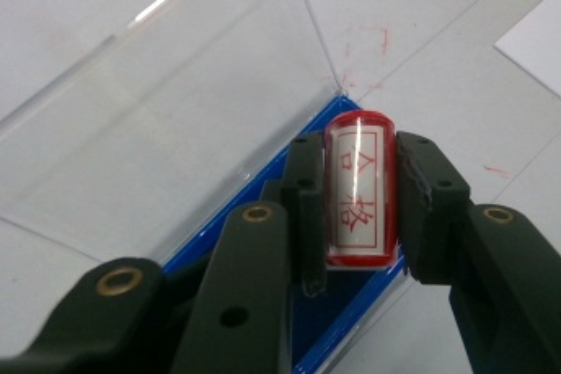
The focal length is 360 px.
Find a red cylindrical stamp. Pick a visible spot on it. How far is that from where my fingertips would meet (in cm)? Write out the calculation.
Where the fingertips would meet: pixel (350, 180), depth ≈ 10.8 cm
Red cylindrical stamp: pixel (359, 133), depth ≈ 10.7 cm
Forward = object depth - fingertip depth = 10.7 - 10.8 = -0.1 cm
Right of the fingertips ≈ 0.3 cm
Down from the fingertips ≈ -1.4 cm
Straight-line distance = sqrt(forward^2 + right^2 + down^2) = sqrt((-0.1)^2 + 0.3^2 + (-1.4)^2) = 1.4 cm
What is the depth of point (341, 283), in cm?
16.2
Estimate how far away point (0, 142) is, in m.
0.20
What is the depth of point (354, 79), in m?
0.21
